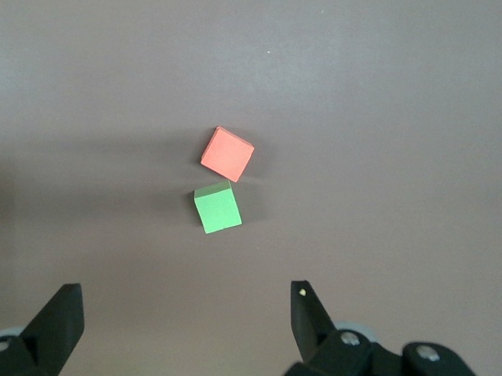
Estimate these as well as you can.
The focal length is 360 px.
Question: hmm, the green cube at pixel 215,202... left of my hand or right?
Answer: Right

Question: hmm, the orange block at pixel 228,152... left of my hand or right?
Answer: Right

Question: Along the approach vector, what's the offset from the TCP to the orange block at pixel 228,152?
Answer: ~0.368 m

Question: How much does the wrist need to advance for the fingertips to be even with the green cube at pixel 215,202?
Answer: ~0.372 m

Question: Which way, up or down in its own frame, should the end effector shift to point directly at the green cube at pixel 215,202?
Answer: Down

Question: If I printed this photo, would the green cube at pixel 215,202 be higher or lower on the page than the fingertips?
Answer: Higher

